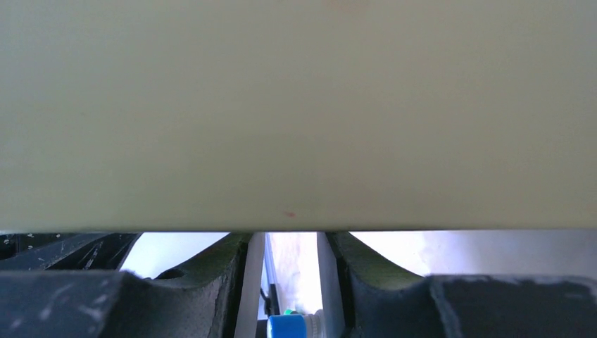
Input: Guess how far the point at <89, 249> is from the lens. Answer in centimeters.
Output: 20.8 cm.
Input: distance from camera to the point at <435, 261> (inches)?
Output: Roughly 6.1 in from the viewpoint.
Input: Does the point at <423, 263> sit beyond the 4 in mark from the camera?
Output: Yes.
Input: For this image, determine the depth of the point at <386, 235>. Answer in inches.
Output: I'd estimate 8.0 in.
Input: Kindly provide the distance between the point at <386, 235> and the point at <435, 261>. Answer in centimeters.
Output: It comes to 5.0 cm.
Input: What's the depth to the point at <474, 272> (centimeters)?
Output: 13.0 cm, roughly.
